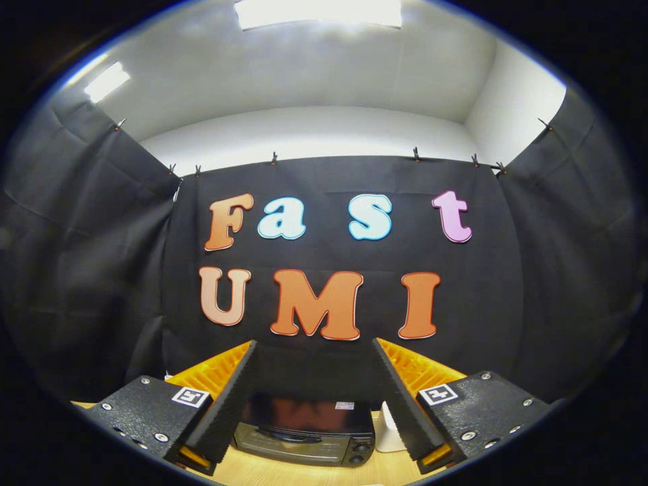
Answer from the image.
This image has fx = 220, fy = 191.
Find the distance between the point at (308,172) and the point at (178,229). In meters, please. ~0.777 m
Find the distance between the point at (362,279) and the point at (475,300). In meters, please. ~0.482 m
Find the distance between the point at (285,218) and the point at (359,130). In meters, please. ~1.507 m
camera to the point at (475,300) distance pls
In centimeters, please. ~69.9 cm
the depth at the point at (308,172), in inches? ~41.6 in
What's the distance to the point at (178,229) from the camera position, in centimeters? ~101.2 cm
